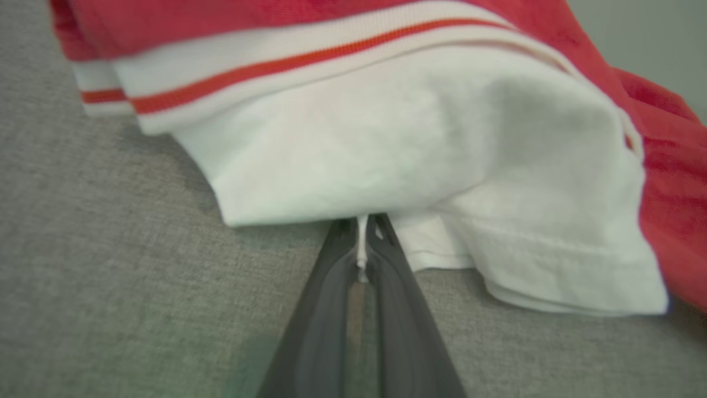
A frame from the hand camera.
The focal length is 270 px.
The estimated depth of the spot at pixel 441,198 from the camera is 8.4 cm.
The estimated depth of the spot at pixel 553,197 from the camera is 7.6 cm.
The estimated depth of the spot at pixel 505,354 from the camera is 8.4 cm.
